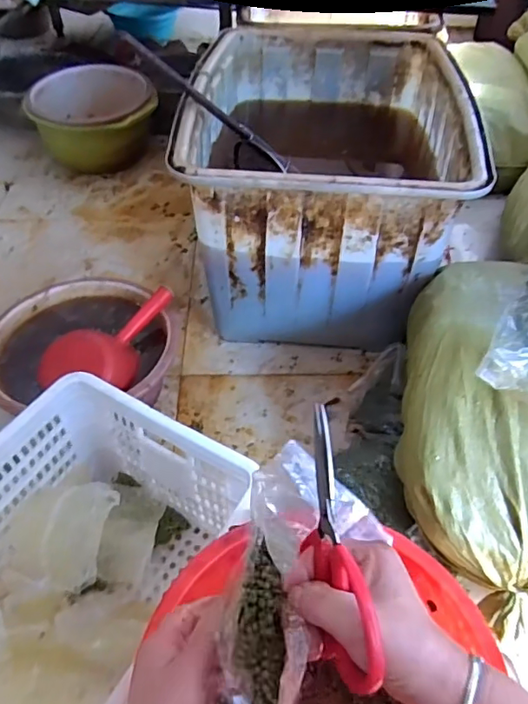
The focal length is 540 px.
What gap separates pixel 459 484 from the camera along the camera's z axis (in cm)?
77.0

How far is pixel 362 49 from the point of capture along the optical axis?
4.411 ft

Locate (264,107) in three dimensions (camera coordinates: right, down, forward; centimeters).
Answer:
(0.1, -66.2, 146.2)

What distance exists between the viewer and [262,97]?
144.2 cm

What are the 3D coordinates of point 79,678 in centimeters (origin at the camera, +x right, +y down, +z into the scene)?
(-23.0, 40.6, 67.2)

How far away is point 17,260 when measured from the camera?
1.451 metres

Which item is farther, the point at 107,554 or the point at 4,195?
the point at 4,195

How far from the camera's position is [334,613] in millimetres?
317

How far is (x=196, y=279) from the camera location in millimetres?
1393

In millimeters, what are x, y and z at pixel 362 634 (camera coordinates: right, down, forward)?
(56, 161, 309)

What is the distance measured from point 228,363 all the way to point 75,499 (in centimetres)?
50.1

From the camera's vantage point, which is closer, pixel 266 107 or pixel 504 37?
pixel 266 107

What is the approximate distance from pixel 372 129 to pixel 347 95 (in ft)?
0.414

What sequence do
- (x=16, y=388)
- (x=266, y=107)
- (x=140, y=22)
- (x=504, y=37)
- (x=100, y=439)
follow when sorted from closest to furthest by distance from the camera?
(x=100, y=439) → (x=16, y=388) → (x=266, y=107) → (x=504, y=37) → (x=140, y=22)

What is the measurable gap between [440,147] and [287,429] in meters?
0.720

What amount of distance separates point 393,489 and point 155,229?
99.3cm

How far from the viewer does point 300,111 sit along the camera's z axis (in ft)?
4.842

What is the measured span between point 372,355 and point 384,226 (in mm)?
345

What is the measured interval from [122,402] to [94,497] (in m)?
0.138

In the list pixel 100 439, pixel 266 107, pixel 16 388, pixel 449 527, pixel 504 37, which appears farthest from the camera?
pixel 504 37

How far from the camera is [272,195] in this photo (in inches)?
36.68

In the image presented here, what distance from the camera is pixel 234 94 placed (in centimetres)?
141.7

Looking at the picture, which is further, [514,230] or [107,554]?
[514,230]
